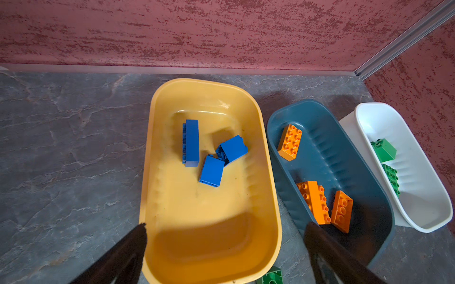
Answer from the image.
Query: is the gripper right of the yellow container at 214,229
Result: Yes.
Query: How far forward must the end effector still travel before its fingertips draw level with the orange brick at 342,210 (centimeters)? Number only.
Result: 15.2
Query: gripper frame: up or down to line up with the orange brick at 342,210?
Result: down
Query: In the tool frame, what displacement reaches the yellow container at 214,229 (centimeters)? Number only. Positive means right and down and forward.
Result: (-1.5, +12.6, +9.5)
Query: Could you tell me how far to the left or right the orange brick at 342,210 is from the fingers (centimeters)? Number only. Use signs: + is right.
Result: +22.4
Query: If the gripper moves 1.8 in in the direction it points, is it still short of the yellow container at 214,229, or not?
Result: Yes.
